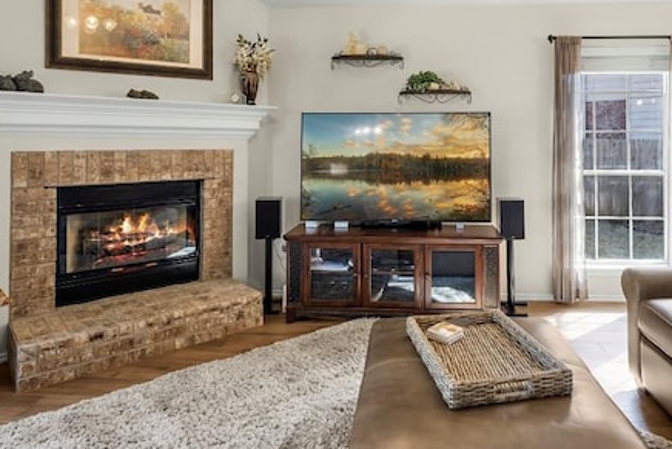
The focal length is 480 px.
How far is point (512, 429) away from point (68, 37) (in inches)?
138

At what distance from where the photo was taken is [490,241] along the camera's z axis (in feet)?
11.2

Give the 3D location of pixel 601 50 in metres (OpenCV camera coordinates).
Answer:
(2.26, -1.48, 3.73)

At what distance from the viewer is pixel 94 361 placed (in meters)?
2.98

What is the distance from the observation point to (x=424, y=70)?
159 inches

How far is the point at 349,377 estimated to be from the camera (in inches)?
107

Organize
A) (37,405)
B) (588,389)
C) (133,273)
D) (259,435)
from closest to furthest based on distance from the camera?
(588,389) < (259,435) < (37,405) < (133,273)

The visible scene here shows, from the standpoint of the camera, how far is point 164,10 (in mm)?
3606

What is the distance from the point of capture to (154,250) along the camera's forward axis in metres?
3.85

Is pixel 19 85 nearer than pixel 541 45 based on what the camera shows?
Yes

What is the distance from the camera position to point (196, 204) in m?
3.96

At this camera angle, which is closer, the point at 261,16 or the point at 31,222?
the point at 31,222

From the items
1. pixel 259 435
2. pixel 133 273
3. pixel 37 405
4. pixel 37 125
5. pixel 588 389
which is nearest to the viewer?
pixel 588 389

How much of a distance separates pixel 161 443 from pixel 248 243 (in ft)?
7.24

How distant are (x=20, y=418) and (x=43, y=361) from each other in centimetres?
37

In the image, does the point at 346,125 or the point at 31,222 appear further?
the point at 346,125

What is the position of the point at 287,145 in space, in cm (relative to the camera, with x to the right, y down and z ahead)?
(-42, -71, 429)

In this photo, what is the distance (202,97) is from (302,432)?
2686mm

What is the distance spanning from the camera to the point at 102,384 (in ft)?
9.28

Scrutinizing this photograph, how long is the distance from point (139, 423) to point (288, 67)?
299 cm

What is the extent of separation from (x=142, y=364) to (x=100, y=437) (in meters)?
0.83

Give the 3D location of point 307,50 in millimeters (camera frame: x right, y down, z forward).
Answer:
(-240, -1549, 4171)

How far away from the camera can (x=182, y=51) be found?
3.72 m
